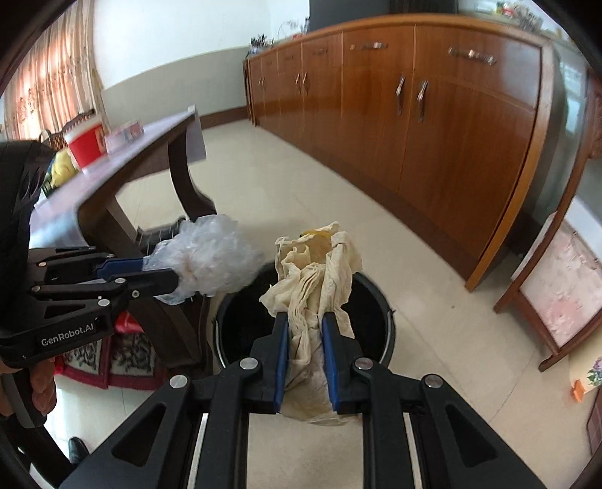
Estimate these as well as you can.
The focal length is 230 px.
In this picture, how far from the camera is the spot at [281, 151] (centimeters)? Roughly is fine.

Approximately 141 cm

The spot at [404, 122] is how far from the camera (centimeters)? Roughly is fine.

Approximately 59 cm

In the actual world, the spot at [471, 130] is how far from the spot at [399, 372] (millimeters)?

Approximately 618 mm

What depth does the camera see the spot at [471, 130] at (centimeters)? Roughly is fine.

Approximately 40 cm

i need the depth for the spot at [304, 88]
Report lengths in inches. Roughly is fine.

Approximately 40 in

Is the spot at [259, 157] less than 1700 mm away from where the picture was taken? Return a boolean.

True

